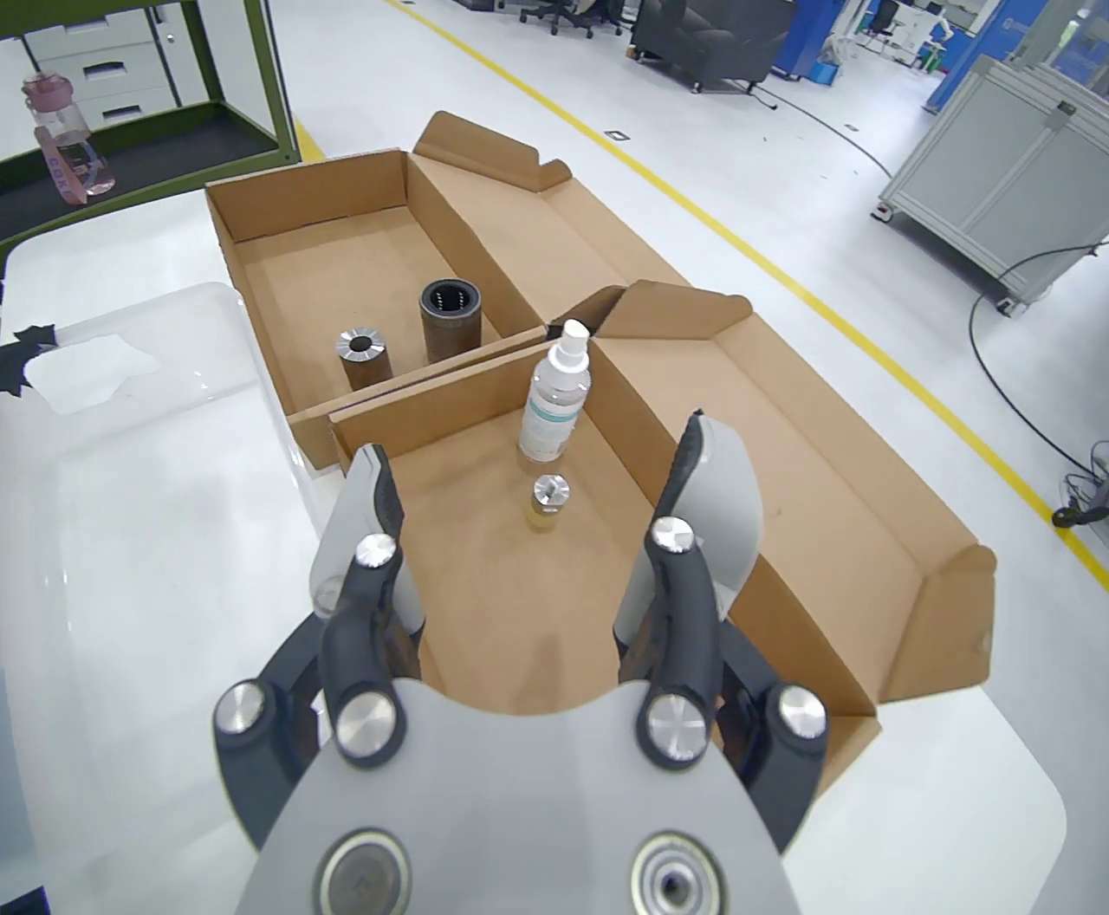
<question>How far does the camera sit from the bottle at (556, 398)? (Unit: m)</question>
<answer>0.277</answer>
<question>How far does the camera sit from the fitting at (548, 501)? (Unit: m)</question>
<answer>0.290</answer>
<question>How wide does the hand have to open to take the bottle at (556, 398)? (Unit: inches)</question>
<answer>1.5</answer>
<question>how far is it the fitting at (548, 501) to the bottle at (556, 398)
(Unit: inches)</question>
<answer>2.8</answer>
